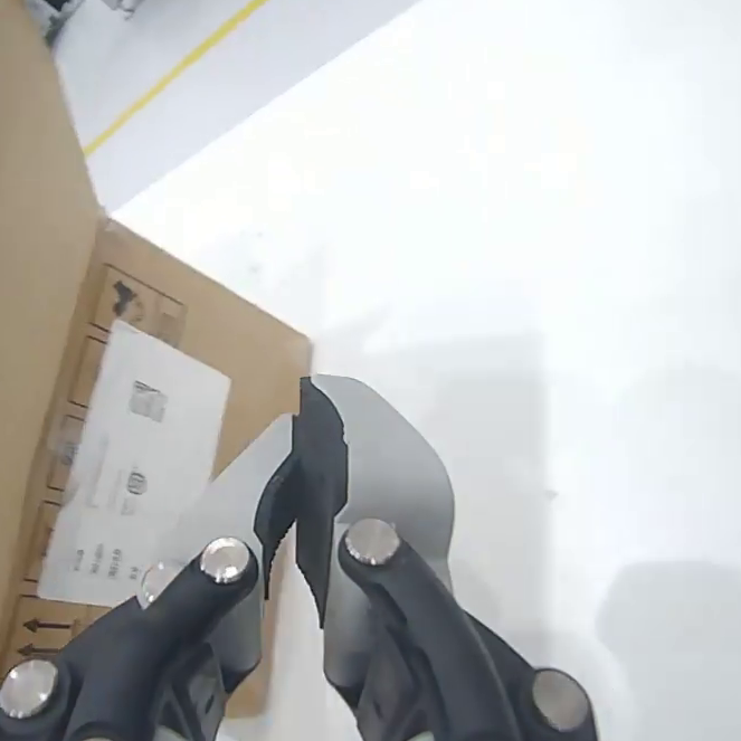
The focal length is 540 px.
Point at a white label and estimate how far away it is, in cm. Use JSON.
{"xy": [144, 457], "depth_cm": 26.9}
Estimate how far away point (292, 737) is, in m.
0.288
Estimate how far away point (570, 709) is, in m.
0.067
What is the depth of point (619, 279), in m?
0.241
